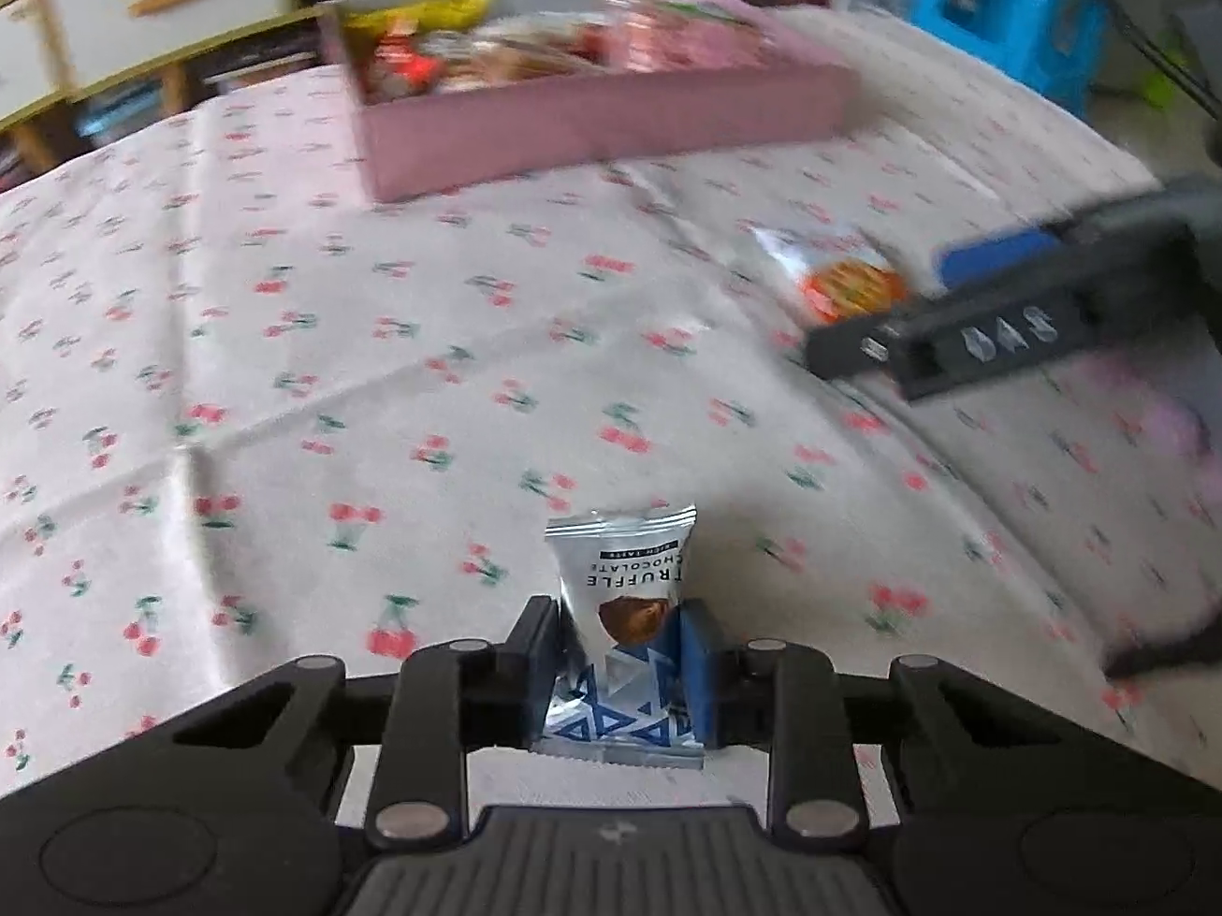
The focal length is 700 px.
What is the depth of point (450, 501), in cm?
18.0
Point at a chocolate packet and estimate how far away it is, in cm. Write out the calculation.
Location: (621, 643)
Edges: (619, 512), (619, 762)
Span in pixels = 762 - 512 = 250 px
Actual span ~ 5.0 cm
Distance = focal length * actual span / span in pixels = 700 * 5.0 / 250 = 14.0 cm
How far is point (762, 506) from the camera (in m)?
0.183
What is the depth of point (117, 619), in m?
0.149
